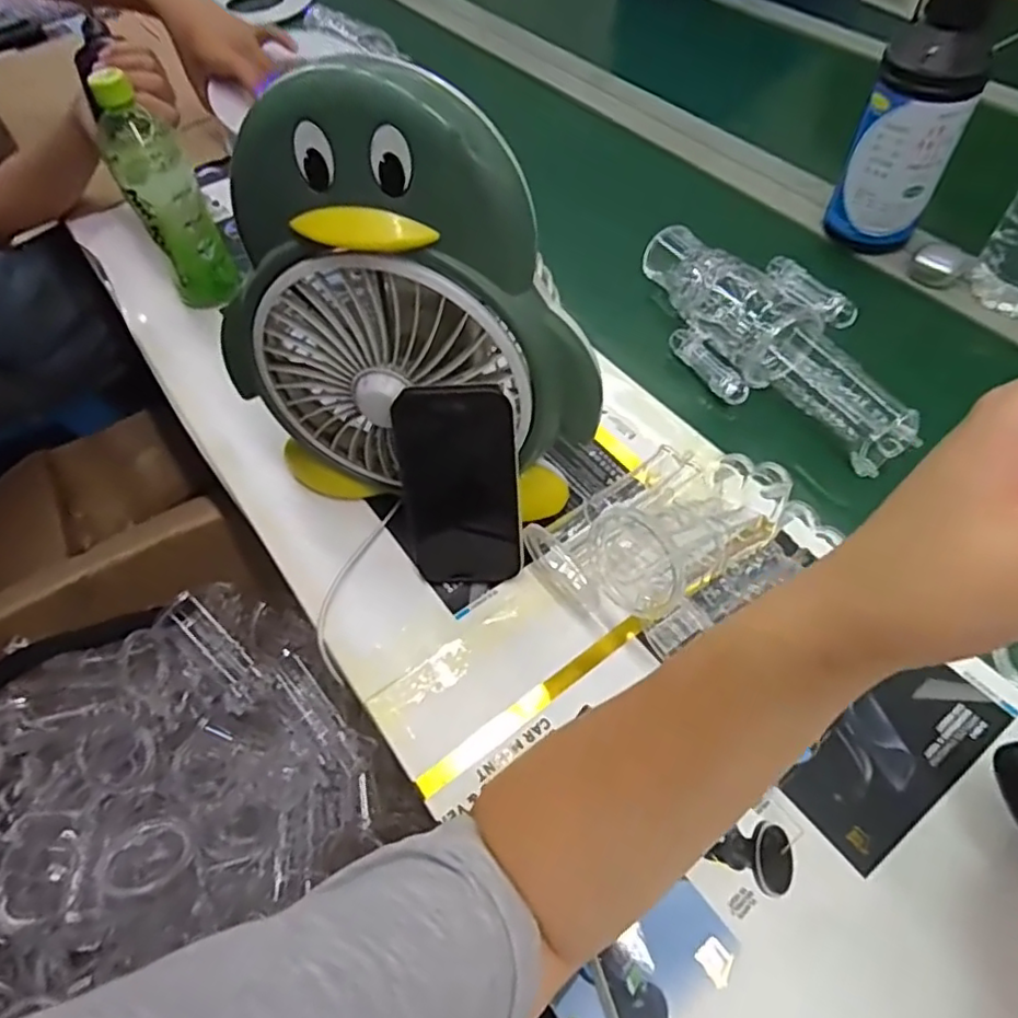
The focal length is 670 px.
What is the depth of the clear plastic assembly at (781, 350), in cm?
58.8
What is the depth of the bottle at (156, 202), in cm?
61.6
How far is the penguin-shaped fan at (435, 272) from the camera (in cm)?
42.5
